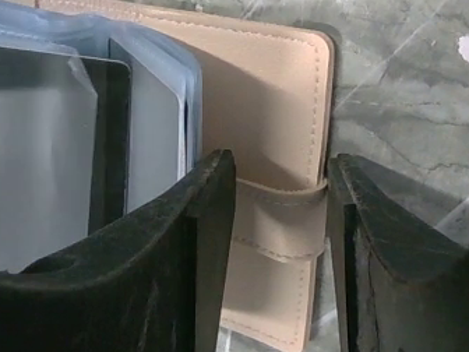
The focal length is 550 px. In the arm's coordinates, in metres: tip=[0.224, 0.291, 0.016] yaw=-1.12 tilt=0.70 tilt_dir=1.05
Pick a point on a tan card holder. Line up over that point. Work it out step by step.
Tan card holder: at (265, 64)
Where the gripper would land: (296, 154)
Gap right in the picture ~ -0.009 m
Gap up in the picture ~ 0.025 m
Picture right, in the arm's axes = (cos(yaw), sin(yaw)) = (cos(-1.12), sin(-1.12)) = (0.436, -0.900)
Picture up, in the arm's axes = (-sin(yaw), cos(yaw)) = (0.900, 0.436)
Move = gap right * picture right + gap up * picture up = -0.009 * (0.436, -0.900) + 0.025 * (0.900, 0.436) = (0.019, 0.019) m
Goal = tip + move = (0.224, 0.291) + (0.019, 0.019) = (0.243, 0.310) m
Length of the move = sqrt(0.019**2 + 0.019**2) = 0.027 m
Lined up before moving (within 0.02 m)? 0.027 >= 0.02, so no
